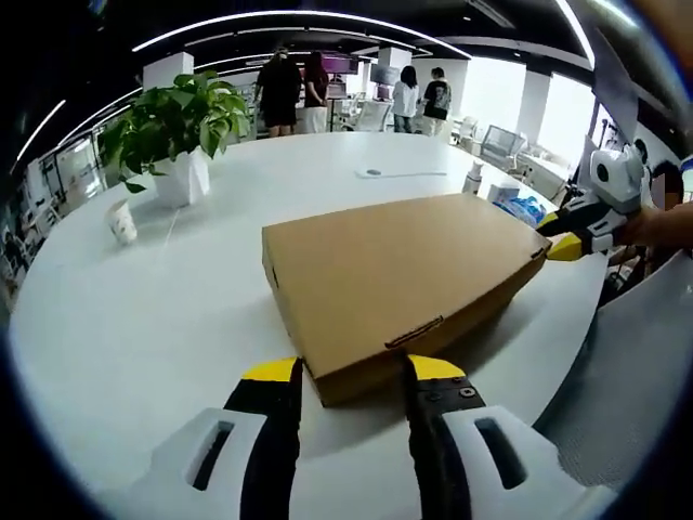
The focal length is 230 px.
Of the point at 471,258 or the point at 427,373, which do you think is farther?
the point at 471,258

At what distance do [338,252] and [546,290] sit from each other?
1.214 feet

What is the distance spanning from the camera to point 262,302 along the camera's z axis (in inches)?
9.82

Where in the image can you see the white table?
(141, 314)

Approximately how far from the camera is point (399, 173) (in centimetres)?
59.0

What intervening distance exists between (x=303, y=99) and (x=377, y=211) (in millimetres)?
3078

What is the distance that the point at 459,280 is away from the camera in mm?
141

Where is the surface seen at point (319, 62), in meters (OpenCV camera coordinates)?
(-0.426, -2.396, 2.017)

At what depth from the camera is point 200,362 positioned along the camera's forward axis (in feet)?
0.59

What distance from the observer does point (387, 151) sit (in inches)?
30.49

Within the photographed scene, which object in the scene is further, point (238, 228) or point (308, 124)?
point (308, 124)

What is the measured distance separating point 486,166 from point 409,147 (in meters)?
0.36

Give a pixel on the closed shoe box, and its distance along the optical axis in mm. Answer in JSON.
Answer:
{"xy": [396, 270], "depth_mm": 147}

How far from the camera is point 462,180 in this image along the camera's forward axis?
2.043 ft

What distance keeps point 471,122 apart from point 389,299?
17.692ft

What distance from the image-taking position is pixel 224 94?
36.7 centimetres

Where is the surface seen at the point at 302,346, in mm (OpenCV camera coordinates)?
(-26, 44, 106)

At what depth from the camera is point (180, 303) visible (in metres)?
0.23

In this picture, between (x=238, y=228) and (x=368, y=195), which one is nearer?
(x=238, y=228)
